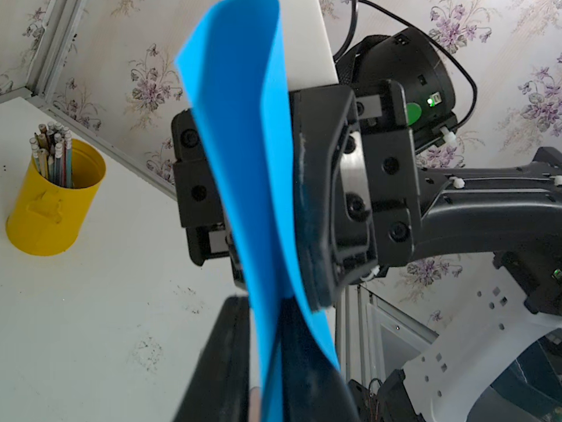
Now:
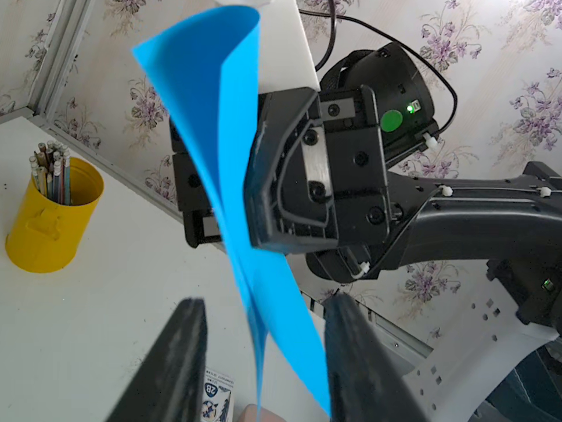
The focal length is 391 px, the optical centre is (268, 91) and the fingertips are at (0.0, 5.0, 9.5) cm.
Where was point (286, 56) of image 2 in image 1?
[310, 48]
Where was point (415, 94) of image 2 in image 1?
[437, 86]
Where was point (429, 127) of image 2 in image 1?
[447, 120]
